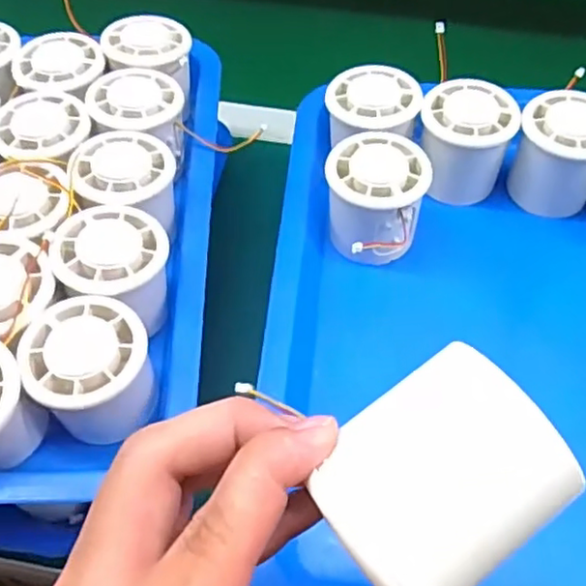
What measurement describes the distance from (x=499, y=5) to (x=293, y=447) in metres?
1.12

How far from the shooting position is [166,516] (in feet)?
0.55

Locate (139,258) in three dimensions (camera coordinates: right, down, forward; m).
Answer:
(-0.077, -0.017, 0.329)

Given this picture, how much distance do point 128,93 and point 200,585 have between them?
320 mm

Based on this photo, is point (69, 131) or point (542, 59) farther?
point (542, 59)

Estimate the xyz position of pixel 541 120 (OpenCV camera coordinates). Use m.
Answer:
(0.144, -0.100, 0.378)

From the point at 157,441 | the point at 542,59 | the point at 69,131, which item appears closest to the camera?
the point at 157,441

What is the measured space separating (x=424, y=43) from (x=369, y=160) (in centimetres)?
94.9

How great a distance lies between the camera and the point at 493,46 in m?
1.10

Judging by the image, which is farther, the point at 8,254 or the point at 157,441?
the point at 8,254

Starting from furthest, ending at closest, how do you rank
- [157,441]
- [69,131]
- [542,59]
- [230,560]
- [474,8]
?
[474,8]
[542,59]
[69,131]
[157,441]
[230,560]

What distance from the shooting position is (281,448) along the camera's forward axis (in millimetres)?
161

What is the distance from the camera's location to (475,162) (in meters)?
0.39

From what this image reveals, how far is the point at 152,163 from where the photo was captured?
1.206 feet

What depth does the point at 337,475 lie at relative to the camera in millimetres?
164

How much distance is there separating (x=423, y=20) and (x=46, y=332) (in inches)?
43.22

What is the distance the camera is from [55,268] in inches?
12.69

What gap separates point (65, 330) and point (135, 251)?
0.05 m

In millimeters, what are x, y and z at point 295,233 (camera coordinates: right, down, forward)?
(1, -33, 367)

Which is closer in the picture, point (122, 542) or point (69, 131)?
point (122, 542)

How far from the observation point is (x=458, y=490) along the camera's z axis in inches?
6.23

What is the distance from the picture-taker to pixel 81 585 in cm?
16.1

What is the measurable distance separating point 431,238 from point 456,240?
0.70 inches
